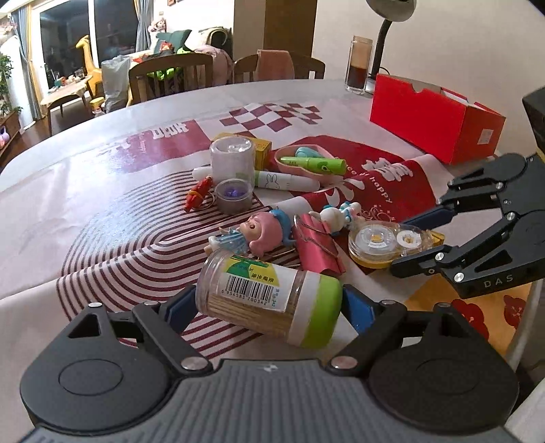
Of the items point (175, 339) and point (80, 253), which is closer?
point (175, 339)

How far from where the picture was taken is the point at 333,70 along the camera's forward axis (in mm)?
1061

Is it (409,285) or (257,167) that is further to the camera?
(257,167)

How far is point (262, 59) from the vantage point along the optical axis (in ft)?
3.021

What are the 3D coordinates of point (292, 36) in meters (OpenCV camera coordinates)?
(0.207, -1.755, 1.878)

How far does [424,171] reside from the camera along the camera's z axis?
327mm

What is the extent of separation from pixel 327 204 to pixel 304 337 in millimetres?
161

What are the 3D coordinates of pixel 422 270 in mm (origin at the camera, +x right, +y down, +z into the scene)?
(115, 32, 166)

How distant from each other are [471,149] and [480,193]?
0.298 m

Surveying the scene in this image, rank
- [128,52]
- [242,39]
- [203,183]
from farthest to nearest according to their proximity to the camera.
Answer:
[128,52], [242,39], [203,183]

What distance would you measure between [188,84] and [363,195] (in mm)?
1690

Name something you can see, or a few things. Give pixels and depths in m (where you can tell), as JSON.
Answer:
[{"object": "clear tumbler", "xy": [233, 170]}, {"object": "red box", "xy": [436, 119], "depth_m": 0.330}, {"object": "pink-haired doll", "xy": [262, 228], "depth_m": 0.198}, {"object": "red clip", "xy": [316, 245], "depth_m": 0.195}, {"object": "lamp", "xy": [381, 47], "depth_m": 0.617}, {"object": "dispenser", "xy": [378, 242], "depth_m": 0.205}]

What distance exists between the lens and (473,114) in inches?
11.03

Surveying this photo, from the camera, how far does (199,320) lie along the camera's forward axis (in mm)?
171

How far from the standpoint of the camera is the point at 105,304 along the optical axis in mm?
168

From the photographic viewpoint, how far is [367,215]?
0.849 ft

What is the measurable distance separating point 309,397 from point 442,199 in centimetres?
21.7

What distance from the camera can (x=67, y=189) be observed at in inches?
10.72
